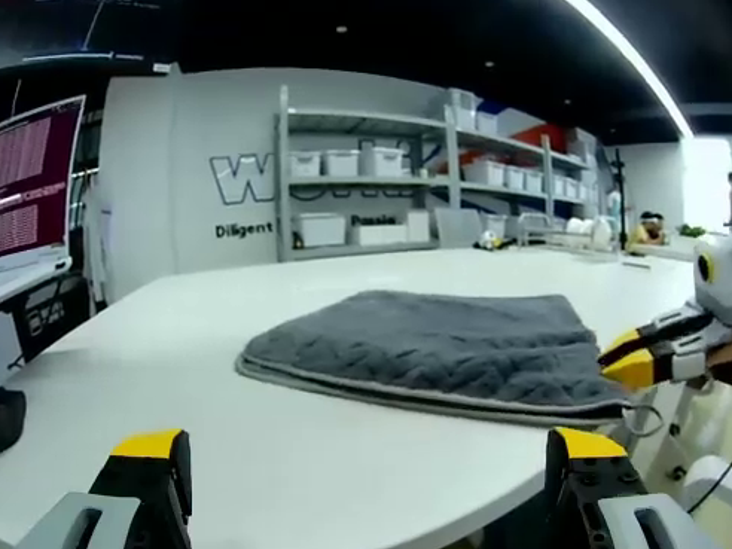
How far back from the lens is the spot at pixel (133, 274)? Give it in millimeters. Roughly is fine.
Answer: 2174
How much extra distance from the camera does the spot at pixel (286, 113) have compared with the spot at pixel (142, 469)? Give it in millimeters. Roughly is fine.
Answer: 2048
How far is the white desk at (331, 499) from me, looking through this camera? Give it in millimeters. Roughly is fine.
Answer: 129
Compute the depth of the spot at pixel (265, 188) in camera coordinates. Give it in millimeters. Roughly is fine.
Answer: 2748
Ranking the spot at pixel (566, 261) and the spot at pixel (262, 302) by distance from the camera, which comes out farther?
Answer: spot at pixel (566, 261)
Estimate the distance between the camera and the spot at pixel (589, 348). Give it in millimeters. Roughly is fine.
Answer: 247
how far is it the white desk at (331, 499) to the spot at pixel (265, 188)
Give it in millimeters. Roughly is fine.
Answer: 2920
